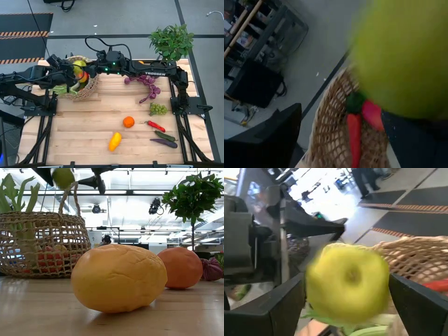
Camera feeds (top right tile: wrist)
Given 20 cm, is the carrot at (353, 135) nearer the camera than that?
no

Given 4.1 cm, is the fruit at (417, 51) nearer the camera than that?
no

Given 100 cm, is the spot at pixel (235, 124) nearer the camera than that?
no

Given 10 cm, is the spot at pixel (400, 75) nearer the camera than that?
yes

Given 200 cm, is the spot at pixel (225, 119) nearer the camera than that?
no

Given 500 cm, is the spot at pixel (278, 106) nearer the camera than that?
yes

